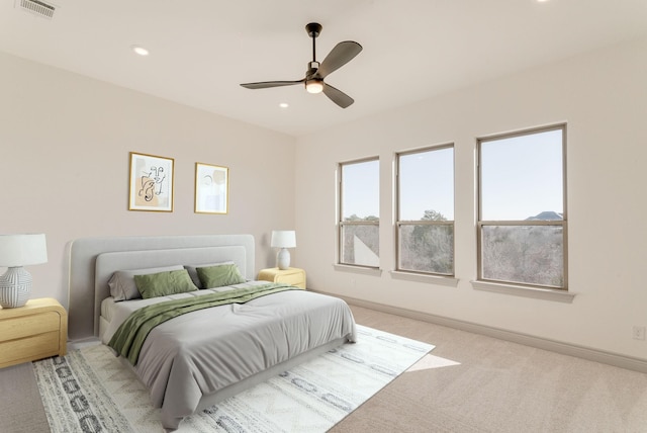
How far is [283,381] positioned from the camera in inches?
103

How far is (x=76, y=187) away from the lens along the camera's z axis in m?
3.52

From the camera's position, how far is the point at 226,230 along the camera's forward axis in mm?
4941

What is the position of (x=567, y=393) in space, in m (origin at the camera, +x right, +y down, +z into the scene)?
(1.94, 1.40, 2.47)

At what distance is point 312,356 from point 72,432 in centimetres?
182

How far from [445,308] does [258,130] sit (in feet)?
13.3

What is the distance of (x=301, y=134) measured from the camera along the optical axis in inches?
232

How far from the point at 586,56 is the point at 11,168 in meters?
5.89

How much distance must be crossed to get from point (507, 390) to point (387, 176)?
9.93ft

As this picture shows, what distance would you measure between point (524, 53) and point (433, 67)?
33.9 inches

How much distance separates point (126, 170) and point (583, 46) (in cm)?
518

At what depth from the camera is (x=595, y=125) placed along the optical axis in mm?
3062

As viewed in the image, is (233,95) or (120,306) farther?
(233,95)

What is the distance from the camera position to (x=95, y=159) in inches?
144

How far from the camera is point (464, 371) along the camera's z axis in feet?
9.21

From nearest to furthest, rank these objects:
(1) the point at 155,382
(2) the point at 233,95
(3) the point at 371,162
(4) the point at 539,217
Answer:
1. (1) the point at 155,382
2. (4) the point at 539,217
3. (2) the point at 233,95
4. (3) the point at 371,162

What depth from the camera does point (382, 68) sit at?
11.2 feet

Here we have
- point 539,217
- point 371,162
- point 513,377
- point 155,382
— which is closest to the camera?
point 155,382

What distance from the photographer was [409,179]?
4613 mm

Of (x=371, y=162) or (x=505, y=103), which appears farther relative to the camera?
(x=371, y=162)

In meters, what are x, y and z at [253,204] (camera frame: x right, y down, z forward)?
(-1.20, -0.20, 5.30)

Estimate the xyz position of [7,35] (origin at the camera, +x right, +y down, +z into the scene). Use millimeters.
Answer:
(-2893, -1652, 2840)

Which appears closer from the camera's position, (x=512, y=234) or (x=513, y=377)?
(x=513, y=377)
